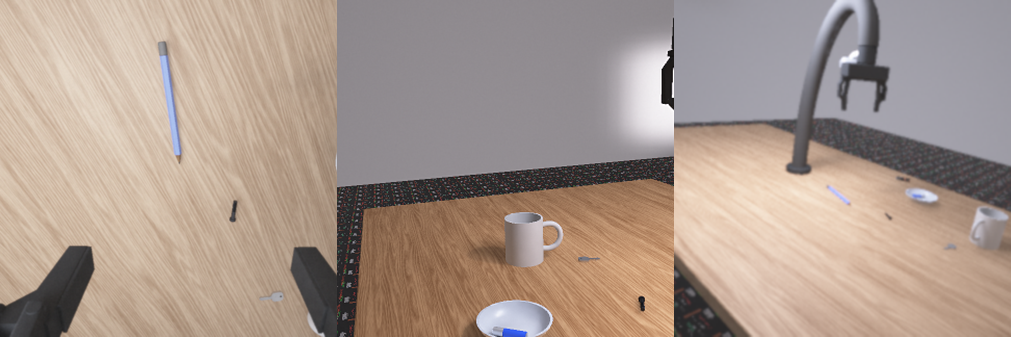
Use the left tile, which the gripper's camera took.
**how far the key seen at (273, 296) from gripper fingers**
40.9 cm

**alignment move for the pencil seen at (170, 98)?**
left: 2.6 cm, then up: 2.9 cm

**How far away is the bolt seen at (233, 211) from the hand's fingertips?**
28.9 cm

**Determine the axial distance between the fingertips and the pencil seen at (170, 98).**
24.9 cm

